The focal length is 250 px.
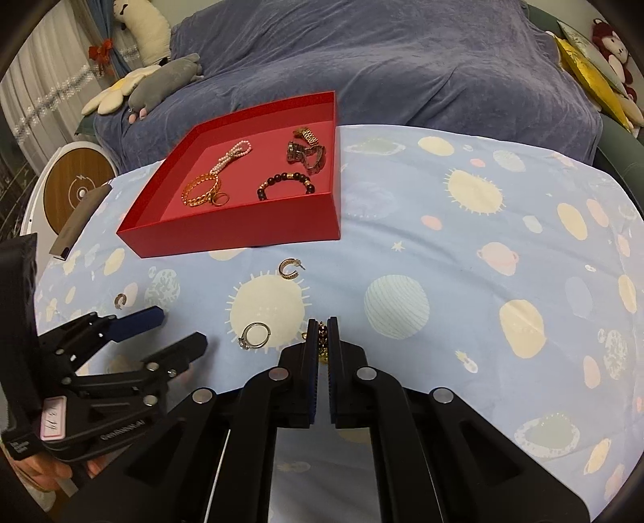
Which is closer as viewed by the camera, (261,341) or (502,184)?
(261,341)

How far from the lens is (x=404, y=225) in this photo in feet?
0.654

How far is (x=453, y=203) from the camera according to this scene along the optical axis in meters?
0.207

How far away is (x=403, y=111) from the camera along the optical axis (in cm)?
59.5

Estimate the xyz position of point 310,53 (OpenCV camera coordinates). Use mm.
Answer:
(-46, -806, 709)

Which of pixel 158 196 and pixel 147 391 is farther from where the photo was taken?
pixel 158 196

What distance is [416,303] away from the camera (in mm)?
161

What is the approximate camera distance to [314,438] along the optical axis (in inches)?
4.80

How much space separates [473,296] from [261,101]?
0.795 metres

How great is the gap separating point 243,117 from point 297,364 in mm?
375

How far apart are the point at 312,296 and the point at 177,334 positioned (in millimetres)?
121

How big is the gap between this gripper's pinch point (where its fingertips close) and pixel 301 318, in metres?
0.046

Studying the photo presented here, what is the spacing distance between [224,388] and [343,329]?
0.094 metres

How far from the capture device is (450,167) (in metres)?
0.238

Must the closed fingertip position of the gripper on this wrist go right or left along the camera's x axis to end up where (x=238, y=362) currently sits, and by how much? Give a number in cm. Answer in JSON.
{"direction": "left", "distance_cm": 6.1}

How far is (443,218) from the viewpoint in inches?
7.82

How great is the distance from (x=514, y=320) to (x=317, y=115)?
0.353 meters

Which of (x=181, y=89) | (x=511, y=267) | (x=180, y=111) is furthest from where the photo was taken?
(x=181, y=89)

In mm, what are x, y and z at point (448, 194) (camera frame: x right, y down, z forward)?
(124, -65, 214)

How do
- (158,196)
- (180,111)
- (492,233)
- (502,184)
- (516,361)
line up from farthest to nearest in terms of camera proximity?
(180,111)
(158,196)
(502,184)
(492,233)
(516,361)

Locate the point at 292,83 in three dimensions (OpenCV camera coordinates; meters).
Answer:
(-0.090, -0.540, 0.610)

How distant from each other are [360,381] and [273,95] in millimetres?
812

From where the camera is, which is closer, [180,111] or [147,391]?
[147,391]

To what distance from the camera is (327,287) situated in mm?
181

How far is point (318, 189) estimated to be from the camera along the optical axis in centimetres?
24.1

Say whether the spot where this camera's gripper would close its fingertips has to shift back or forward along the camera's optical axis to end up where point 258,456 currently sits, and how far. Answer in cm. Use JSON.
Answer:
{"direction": "back", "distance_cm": 8.8}

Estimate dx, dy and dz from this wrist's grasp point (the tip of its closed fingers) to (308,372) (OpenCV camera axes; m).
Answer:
(-0.006, 0.001, -0.051)
